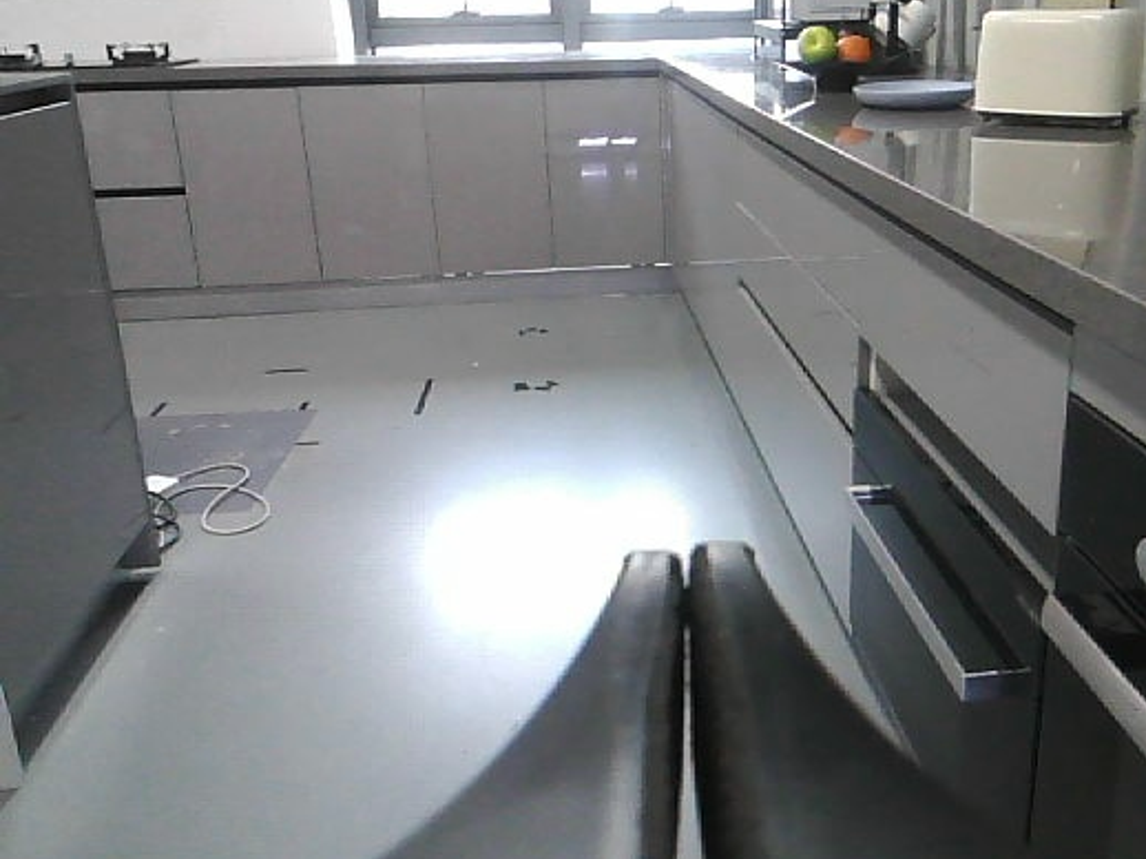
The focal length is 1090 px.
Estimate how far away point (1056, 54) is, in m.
1.552
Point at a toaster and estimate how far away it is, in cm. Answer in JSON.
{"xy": [1049, 63], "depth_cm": 156.2}
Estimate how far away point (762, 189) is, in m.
2.076
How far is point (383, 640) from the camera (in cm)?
183.9
